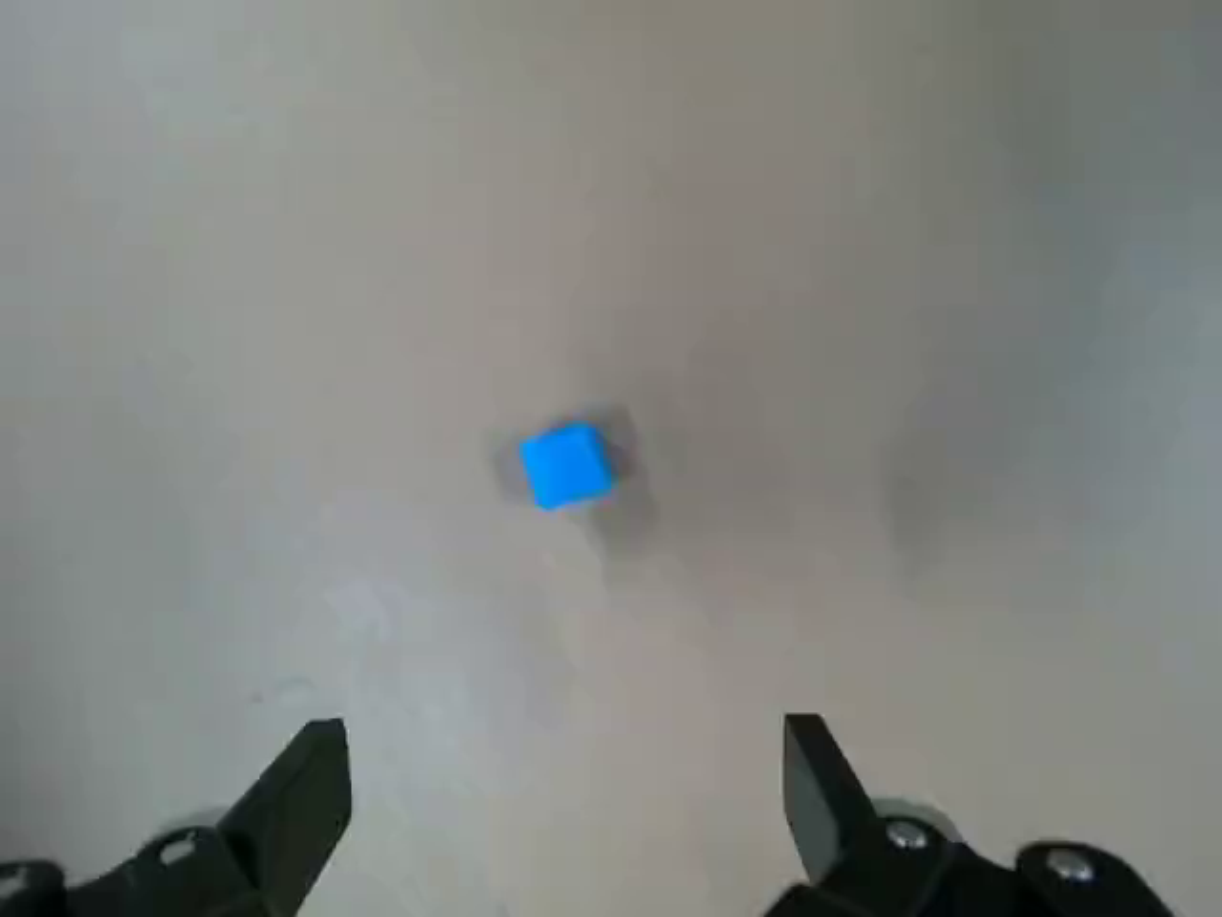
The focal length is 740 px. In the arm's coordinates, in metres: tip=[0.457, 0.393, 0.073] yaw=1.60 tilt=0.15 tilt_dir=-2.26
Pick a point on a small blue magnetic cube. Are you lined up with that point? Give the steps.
Small blue magnetic cube: at (566, 463)
Going straight down, the gripper lands at: (612, 637)
Offset right in the picture ~ -0.009 m
Offset up in the picture ~ 0.053 m
Picture right, in the arm's axes = (cos(yaw), sin(yaw)) = (cos(1.60), sin(1.60)) = (-0.029, 1.000)
Picture up, in the arm's axes = (-sin(yaw), cos(yaw)) = (-1.000, -0.029)
Move = offset right * picture right + offset up * picture up = -0.009 * (-0.029, 1.000) + 0.053 * (-1.000, -0.029) = (-0.053, -0.011) m
Goal = tip + move = (0.457, 0.393) + (-0.053, -0.011) = (0.404, 0.382) m
Length of the move = sqrt((-0.053)**2 + (-0.011)**2) = 0.054 m
Lined up (within 0.02 m)? 0.054 >= 0.02, so no
